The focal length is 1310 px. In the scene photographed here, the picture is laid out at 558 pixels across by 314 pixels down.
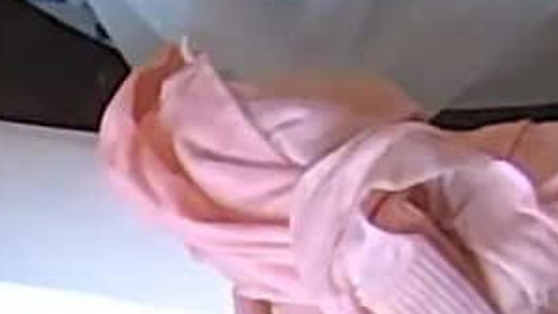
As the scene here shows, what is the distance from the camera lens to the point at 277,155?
31.3 centimetres

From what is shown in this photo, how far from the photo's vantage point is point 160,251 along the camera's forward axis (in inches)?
14.91

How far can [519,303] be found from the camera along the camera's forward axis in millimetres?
310

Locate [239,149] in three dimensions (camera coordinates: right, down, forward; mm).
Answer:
(-9, -2, 314)

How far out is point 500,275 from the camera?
1.008 feet

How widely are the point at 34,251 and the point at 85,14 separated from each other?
0.373 feet

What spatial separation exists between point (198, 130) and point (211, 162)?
10mm

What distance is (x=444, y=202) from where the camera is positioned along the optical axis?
0.307 m

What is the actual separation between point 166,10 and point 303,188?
13.8cm

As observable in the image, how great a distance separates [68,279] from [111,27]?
0.360ft

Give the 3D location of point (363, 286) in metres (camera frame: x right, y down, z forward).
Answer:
(0.018, 0.029, 0.290)

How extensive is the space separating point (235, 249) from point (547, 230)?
7.2 cm

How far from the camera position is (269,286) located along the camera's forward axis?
0.313 metres

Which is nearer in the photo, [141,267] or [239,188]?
[239,188]

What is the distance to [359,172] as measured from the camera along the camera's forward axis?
0.962ft

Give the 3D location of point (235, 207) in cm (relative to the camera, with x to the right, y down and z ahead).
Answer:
(-1.0, 1.2, 30.9)

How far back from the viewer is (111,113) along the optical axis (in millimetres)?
342

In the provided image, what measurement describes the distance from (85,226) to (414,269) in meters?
0.121

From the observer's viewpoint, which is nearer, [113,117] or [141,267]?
[113,117]

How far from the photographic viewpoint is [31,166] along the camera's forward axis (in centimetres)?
37.1

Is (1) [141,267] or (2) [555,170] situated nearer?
(2) [555,170]
